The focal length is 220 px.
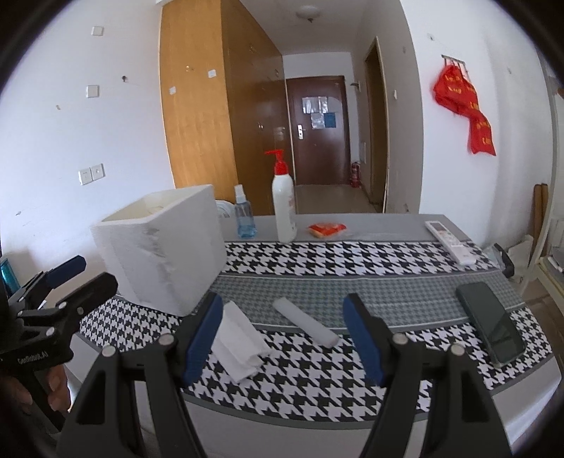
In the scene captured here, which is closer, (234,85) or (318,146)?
(234,85)

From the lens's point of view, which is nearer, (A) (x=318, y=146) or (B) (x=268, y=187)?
(B) (x=268, y=187)

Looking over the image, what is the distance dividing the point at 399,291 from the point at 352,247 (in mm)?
152

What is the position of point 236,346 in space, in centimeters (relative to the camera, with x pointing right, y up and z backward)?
(-5.4, -12.4, -22.6)

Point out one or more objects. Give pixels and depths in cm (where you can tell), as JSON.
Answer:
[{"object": "blue spray bottle", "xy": [244, 215], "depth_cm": 49.9}, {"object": "black phone", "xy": [490, 326]}, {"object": "white pump bottle", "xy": [284, 208], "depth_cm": 44.0}, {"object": "white foam roll", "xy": [305, 322], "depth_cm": 26.2}, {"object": "remote", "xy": [449, 245], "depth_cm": 35.5}, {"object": "orange packet", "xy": [326, 229], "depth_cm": 46.7}]

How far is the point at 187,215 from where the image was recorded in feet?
0.973

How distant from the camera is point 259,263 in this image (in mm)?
415

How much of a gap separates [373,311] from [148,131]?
171.6cm

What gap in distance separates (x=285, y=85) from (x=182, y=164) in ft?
9.124

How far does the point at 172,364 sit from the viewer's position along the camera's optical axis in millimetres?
62

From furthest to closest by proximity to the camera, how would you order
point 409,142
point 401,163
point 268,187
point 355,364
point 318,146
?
point 318,146 → point 268,187 → point 401,163 → point 409,142 → point 355,364

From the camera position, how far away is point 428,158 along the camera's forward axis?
3.479ft

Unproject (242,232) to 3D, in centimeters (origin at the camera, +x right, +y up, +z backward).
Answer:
(-9.6, 1.8, -51.6)

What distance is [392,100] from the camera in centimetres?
139.4

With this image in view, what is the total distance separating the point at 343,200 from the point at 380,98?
5.085 feet

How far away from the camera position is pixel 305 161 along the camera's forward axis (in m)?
3.739

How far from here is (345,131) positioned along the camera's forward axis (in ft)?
10.967

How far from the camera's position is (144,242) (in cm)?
23.5
